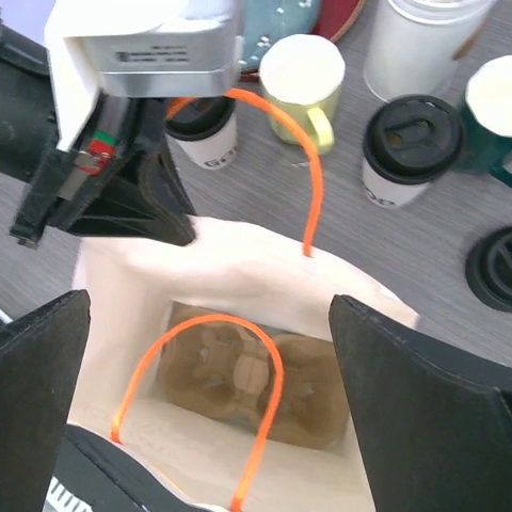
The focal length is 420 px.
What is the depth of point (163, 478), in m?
0.22
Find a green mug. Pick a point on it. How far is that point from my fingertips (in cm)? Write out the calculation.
Where the fingertips would meet: pixel (207, 306), depth ≈ 14.9 cm
Green mug: pixel (506, 125), depth ≈ 37.3 cm
Ahead = object depth - fingertip depth = 37.3 - 14.9 = 22.4 cm
Right of the fingertips ≈ 26.6 cm
Down from the fingertips ≈ -13.6 cm
Distance = sqrt(ahead^2 + right^2 + down^2) = sqrt(22.4^2 + 26.6^2 + (-13.6)^2) = 37.3 cm
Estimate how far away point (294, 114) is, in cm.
43.6
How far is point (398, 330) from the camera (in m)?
0.10
